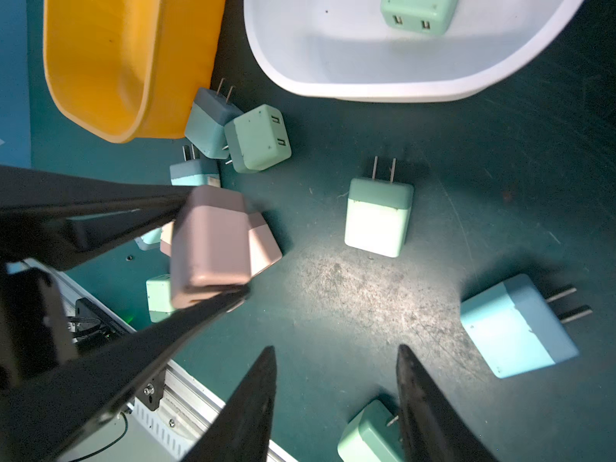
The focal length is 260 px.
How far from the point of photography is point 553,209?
14.3 centimetres

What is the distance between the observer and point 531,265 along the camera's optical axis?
0.153m

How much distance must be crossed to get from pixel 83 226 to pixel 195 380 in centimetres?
26.5

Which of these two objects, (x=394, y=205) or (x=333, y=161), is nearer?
(x=394, y=205)

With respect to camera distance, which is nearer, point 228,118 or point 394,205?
point 394,205

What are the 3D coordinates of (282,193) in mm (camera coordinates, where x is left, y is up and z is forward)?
(22, 32, 235)

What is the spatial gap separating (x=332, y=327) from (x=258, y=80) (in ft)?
0.700

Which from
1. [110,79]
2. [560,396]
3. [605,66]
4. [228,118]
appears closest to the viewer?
[605,66]

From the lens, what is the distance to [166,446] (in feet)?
1.249

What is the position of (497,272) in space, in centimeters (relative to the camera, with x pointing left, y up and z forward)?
(-12.6, -2.5, 16.2)

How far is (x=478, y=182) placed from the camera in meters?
0.160

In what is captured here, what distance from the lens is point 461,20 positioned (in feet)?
0.489

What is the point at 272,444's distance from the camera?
0.933 ft

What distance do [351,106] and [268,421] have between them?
186mm

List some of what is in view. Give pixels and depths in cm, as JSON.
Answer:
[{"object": "mint plug", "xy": [364, 436], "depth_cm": 19.8}]

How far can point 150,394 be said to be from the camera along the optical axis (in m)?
0.366

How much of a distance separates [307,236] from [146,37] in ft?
0.882

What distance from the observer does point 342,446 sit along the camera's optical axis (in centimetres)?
21.1
